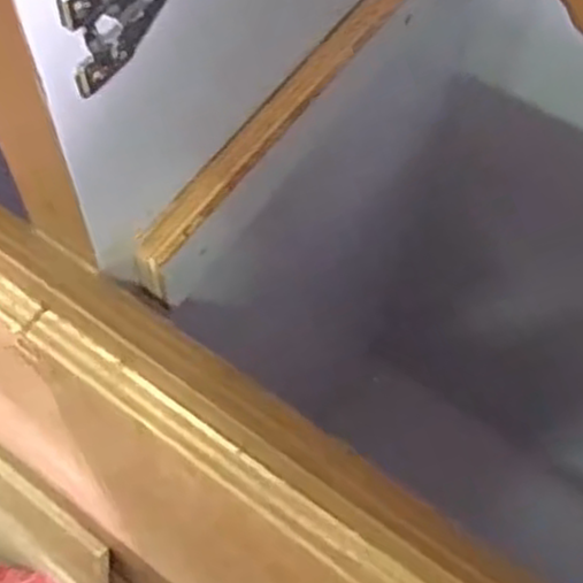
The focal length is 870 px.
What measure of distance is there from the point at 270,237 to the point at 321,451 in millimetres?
840

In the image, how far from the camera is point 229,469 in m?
0.389

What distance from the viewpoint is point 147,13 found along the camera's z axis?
302 millimetres

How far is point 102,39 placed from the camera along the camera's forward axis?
0.292 metres

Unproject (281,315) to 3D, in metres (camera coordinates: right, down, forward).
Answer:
(-0.016, 0.033, 1.229)

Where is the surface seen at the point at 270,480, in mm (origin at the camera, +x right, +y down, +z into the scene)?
(-9, 81, 385)

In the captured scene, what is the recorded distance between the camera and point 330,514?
0.376 meters

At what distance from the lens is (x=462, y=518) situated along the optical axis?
1.239 m

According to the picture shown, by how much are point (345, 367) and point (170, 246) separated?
2.849 ft

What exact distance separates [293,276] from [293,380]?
155 millimetres

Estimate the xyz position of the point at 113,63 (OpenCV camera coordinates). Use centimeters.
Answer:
(-6.4, -8.1, 30.1)

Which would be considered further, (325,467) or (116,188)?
(116,188)

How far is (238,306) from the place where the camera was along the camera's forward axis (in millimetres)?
1214

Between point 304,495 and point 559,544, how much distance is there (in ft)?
3.014

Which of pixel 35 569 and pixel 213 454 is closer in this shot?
pixel 213 454

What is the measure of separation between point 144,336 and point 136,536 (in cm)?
95.6

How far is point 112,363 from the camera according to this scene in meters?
0.407

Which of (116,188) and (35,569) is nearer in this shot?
(116,188)

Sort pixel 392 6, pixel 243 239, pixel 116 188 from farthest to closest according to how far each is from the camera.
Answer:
1. pixel 243 239
2. pixel 392 6
3. pixel 116 188

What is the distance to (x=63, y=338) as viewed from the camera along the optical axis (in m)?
0.410

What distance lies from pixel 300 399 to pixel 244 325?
136 mm

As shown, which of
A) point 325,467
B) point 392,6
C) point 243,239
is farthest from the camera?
point 243,239

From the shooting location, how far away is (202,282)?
3.865 feet
